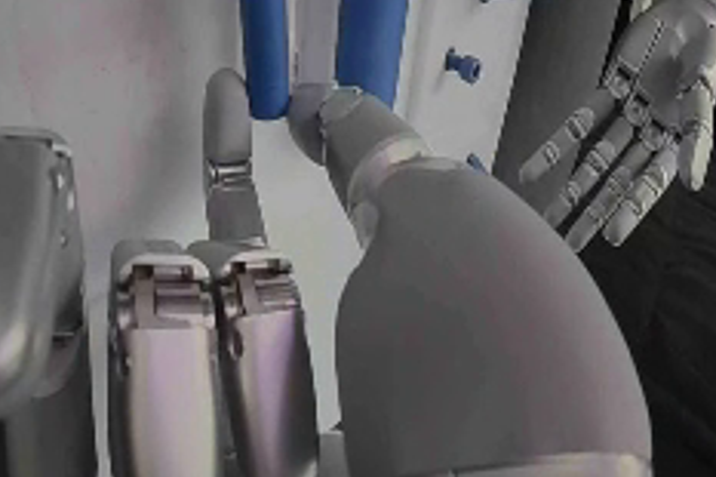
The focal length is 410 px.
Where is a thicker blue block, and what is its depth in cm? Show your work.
Position in the image: (376, 16)
Edges: (338, 14), (405, 22)
Size in pixels = √((405 − 338)² + (22 − 14)²) = 67 px
Physical size ≈ 2.6 cm
Distance = focal length × physical size / size in pixels = 410 × 2.6 / 67 = 15.9 cm
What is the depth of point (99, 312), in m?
0.14
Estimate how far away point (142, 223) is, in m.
0.15
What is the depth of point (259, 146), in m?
0.17
